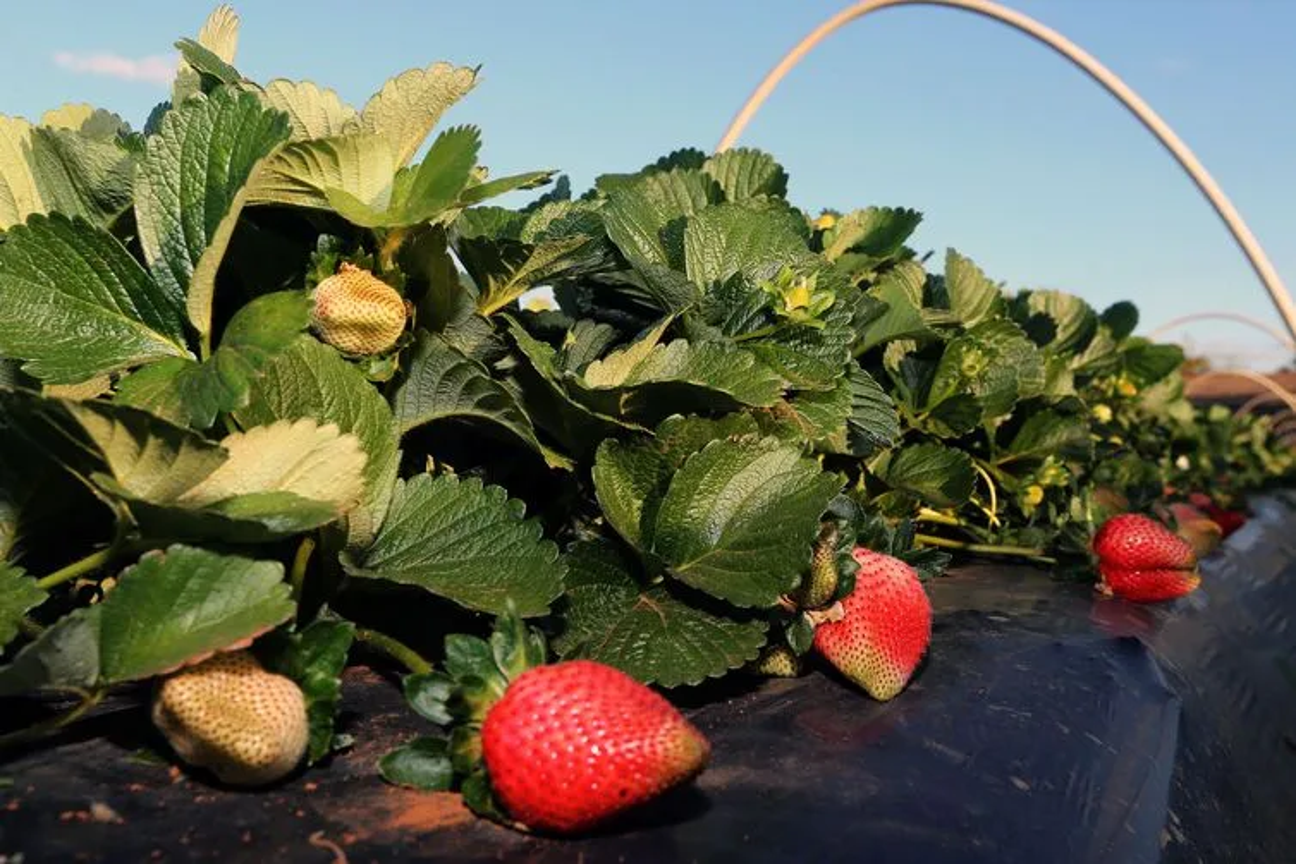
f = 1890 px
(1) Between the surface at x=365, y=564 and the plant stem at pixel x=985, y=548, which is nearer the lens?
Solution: The surface at x=365, y=564.
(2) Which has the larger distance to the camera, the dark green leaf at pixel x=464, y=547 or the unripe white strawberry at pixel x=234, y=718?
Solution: The dark green leaf.
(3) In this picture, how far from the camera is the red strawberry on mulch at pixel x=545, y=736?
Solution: 33.4 cm.
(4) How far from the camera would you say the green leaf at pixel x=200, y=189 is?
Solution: 37.1 cm.
